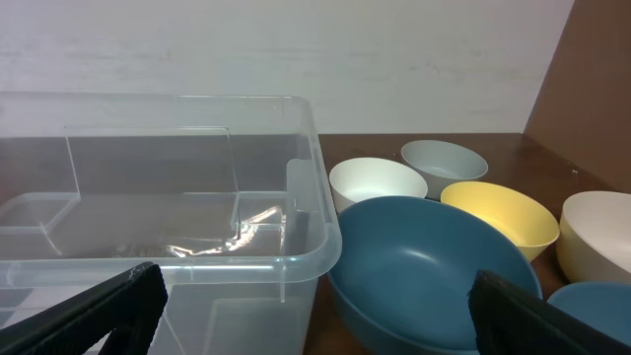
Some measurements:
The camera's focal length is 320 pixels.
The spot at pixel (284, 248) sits 34.7 cm from the camera.
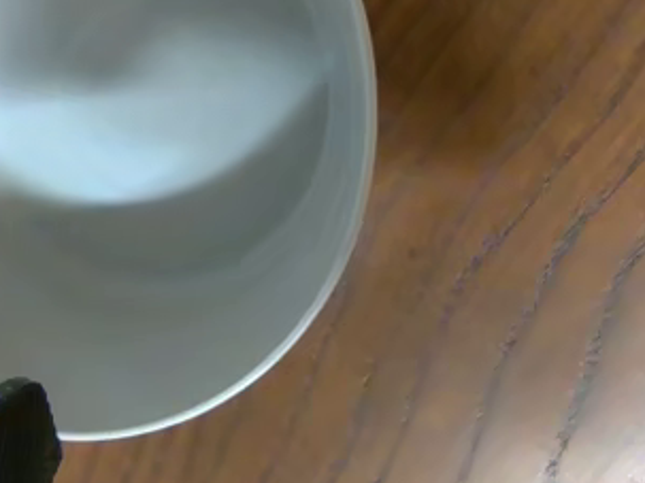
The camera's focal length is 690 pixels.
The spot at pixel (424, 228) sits 15.5 cm from the camera.
